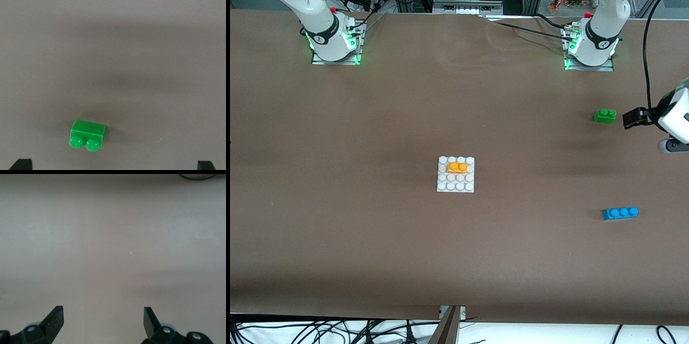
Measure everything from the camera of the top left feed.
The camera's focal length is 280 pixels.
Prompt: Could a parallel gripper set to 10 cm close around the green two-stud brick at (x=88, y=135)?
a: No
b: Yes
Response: b

